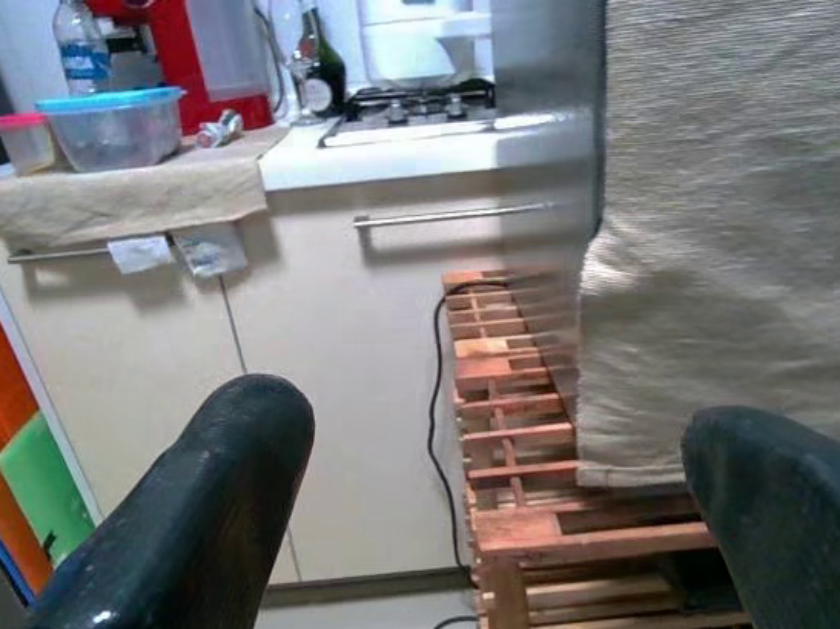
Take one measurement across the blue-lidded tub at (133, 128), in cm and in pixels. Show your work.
True size ≈ 15.3 cm
Edge pixels: (54, 136), (181, 124)
Size in pixels = √((181 − 54)² + (136 − 124)²) = 128 px
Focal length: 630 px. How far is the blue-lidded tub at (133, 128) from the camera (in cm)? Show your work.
Depth = focal length × true size / size in pixels = 630 × 15.3 / 128 = 75.3 cm
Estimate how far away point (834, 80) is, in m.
0.270
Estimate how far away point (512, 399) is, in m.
0.566
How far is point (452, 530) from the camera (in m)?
1.033
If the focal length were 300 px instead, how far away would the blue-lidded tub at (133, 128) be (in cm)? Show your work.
Depth = focal length × true size / size in pixels = 300 × 15.3 / 128 = 35.9 cm
